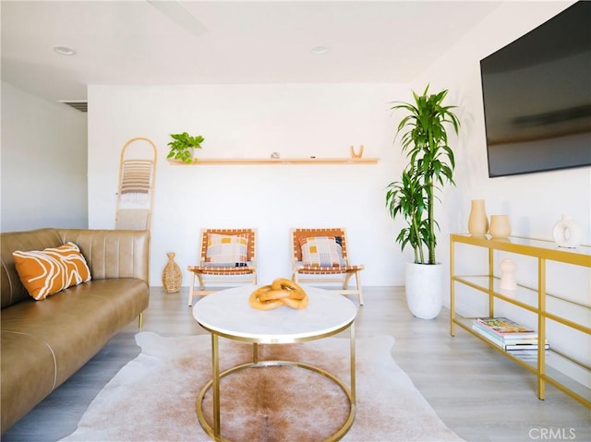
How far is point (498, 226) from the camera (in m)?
1.945
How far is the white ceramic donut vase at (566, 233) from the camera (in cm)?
152.2
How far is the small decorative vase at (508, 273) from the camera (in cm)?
192.3
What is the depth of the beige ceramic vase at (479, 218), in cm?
218.4
